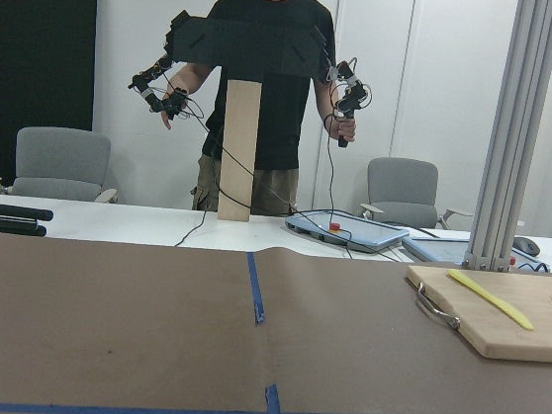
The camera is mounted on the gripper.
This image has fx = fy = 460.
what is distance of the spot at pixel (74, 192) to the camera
It's roughly 7.1 feet from the lens.
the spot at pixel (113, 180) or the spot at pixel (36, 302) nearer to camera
Should be the spot at pixel (36, 302).
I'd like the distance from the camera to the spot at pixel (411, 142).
8.9 feet, roughly.
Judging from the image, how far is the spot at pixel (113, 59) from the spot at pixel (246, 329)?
Best guess: 7.4 feet.
